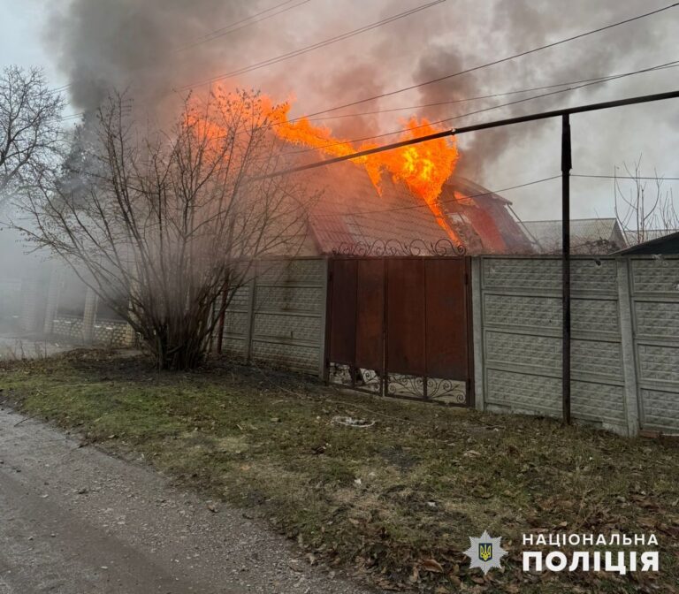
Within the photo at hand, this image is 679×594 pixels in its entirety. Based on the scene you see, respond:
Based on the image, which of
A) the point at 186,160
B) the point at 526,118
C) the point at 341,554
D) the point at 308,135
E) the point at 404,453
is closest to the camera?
the point at 341,554

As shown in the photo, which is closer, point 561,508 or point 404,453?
point 561,508

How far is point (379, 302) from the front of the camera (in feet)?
19.2

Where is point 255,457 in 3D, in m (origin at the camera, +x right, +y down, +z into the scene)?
(-0.69, 1.32, 3.38)

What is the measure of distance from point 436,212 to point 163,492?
45.6 ft

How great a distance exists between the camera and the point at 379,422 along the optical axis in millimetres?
4531

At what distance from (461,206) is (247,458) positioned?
15835mm

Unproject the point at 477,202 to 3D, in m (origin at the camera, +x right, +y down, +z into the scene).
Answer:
(6.03, -4.10, 17.91)

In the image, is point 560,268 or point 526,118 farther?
point 526,118

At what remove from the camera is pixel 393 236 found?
11773 millimetres

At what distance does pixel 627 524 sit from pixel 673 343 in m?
2.34

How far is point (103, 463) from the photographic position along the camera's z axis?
3311 mm

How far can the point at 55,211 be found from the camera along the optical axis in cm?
686

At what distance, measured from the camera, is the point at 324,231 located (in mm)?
9156

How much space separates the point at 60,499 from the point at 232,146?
17.7ft

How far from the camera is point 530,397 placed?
4.66 m

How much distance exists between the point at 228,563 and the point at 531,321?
391cm

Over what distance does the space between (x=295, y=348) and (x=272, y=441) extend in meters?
3.12

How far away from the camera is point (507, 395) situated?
15.7 feet

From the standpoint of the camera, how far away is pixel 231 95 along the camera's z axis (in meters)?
6.99

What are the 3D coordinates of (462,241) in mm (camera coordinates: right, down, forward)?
(4382, -1963, 14609)

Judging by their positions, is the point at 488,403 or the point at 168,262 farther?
the point at 168,262

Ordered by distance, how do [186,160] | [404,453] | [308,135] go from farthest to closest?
[308,135] → [186,160] → [404,453]
